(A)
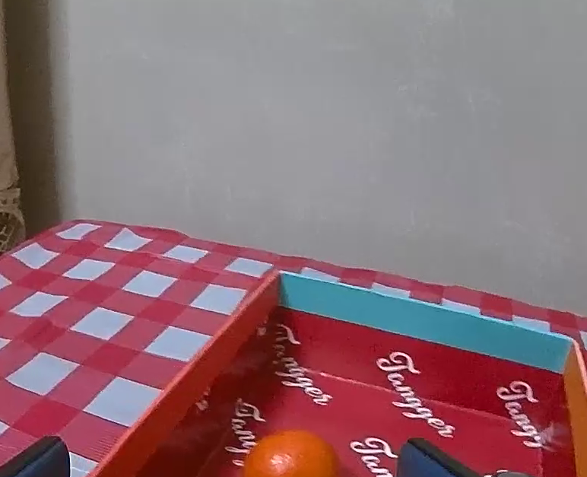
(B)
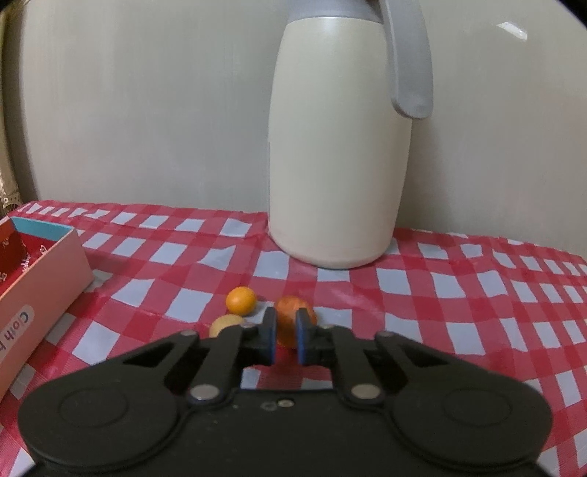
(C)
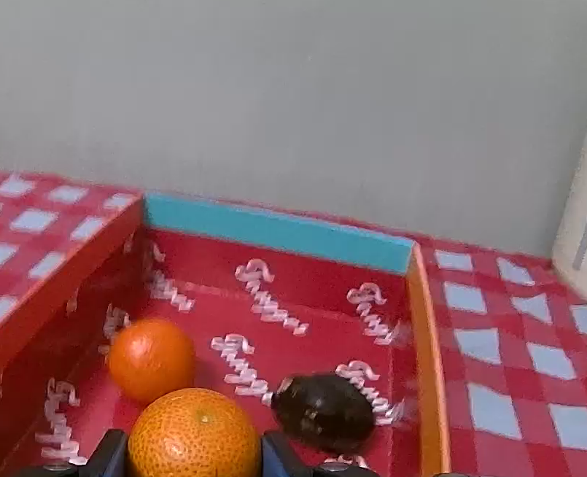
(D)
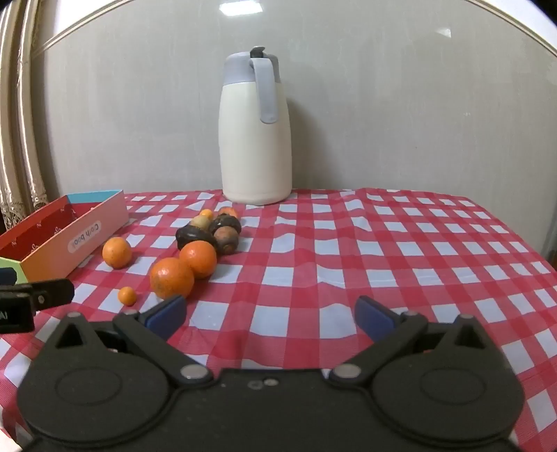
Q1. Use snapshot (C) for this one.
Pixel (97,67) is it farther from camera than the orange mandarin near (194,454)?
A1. Yes

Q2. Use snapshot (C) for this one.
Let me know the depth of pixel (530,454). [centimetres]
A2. It's about 24.7 centimeters away.

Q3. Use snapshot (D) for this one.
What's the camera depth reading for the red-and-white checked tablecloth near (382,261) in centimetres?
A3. About 28.1 centimeters from the camera.

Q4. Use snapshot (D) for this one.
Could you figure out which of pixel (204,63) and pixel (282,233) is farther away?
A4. Pixel (204,63) is further.

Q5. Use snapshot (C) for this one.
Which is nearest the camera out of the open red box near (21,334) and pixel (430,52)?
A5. The nearer one is the open red box near (21,334).

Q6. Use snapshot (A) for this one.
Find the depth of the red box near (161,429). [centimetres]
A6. I'd say 20.0 centimeters.

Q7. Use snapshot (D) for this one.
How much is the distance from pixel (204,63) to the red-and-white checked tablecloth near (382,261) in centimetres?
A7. It comes to 52.4 centimeters.

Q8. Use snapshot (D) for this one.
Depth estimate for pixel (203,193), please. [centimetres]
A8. About 52.1 centimeters from the camera.

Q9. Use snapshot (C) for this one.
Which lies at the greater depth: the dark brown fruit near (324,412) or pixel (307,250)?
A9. Pixel (307,250) is farther.

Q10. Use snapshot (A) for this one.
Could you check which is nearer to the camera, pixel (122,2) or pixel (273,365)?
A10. It's pixel (273,365).

